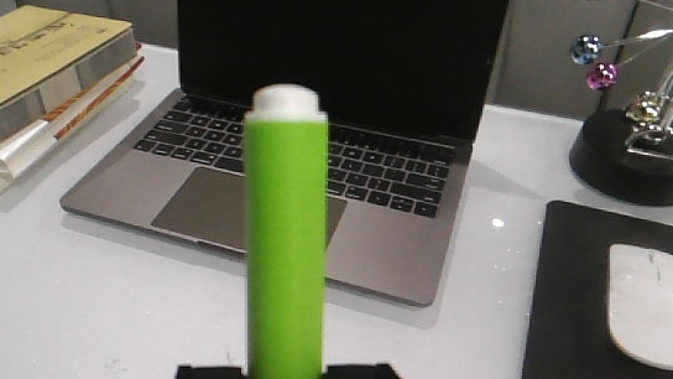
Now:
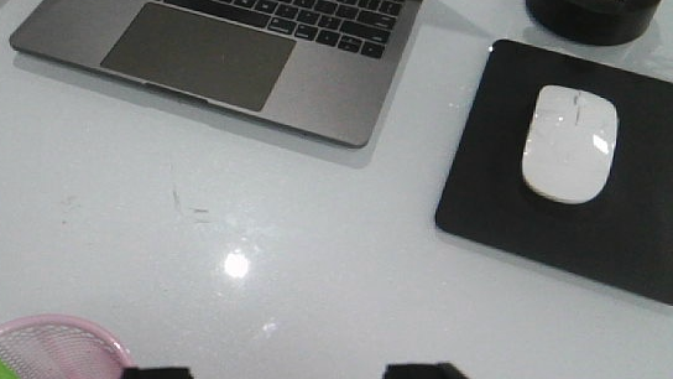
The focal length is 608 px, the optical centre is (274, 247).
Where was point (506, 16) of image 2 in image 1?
[553, 179]
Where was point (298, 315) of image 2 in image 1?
out of view
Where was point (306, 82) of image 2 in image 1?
[361, 240]
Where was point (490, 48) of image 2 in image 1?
[544, 209]
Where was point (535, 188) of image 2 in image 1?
[628, 352]
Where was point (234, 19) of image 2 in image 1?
hidden
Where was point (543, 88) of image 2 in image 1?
[612, 247]
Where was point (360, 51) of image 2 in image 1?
[413, 210]
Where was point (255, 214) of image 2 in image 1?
hidden
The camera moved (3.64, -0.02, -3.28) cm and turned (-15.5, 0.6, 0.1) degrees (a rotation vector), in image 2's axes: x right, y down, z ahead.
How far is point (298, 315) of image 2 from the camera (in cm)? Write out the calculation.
Match in image 1: out of view, so can't triangulate
Estimated depth: about 38.1 cm
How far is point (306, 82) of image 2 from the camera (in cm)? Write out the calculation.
Match in image 1: (361, 240)
Lens distortion: small
With the camera's turn undone = (361, 240) rotated by (15.5, -0.6, -0.1) degrees = (358, 71)
Parallax in x = 358 - 306 = 52 px
Pixels from centre = 358 - 274 = 84 px
Depth = (focal length * move right - pixels from centre * move ahead) / parallax = (608 * 3.64 - 84 * (-3.28)) / 52 = (2213.12 - (-275.52)) / 52 = 2488.64 / 52 = 47.9 cm
